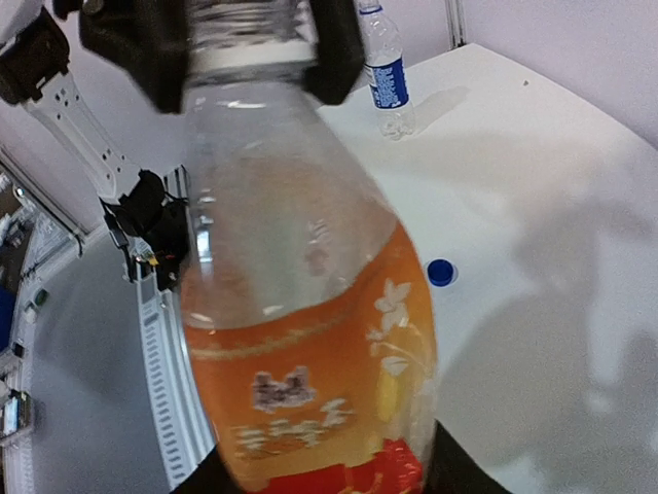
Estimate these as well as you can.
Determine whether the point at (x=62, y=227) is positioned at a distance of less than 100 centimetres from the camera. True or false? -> True
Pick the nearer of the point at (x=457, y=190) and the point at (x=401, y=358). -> The point at (x=401, y=358)
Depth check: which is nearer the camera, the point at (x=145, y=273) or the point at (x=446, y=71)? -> The point at (x=145, y=273)
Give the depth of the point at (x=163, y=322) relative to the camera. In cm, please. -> Approx. 46.9 centimetres
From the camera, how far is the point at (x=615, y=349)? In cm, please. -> Approx. 27.6 centimetres
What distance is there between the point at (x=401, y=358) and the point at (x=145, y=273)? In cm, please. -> Approx. 58.5 centimetres
